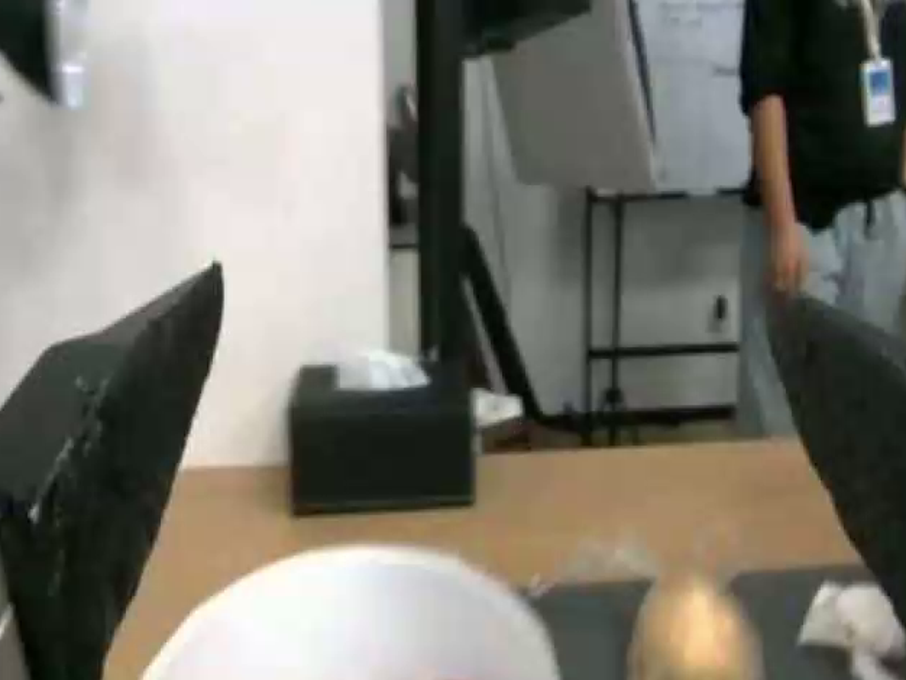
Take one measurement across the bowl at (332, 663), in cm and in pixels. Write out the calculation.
Actual size: about 23.9 cm
Opposite edges: (140, 679), (552, 645)
Size in pixels = sqrt((552 - 140)^2 + (679 - 645)^2) = 413 px
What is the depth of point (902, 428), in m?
0.096
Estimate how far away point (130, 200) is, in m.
0.825
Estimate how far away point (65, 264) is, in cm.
83.1
